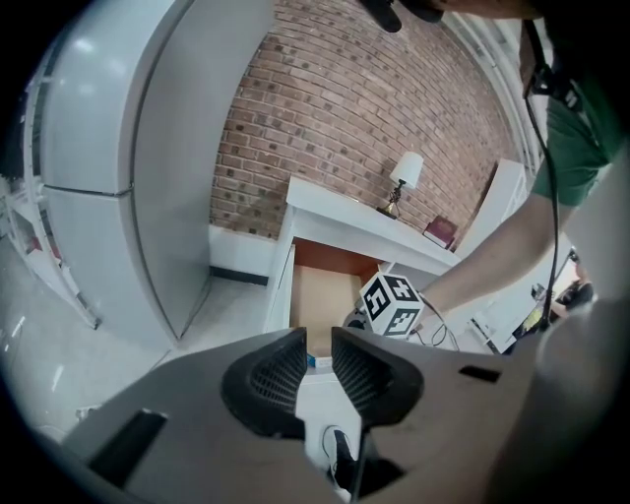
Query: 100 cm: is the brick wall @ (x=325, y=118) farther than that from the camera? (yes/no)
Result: No.
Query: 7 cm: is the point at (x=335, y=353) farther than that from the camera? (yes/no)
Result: Yes.
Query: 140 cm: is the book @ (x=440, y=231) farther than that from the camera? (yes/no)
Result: No.
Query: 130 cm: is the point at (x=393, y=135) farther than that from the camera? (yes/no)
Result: No.
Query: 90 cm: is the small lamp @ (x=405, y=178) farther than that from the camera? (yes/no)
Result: No.
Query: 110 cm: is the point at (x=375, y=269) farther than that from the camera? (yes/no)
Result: No.
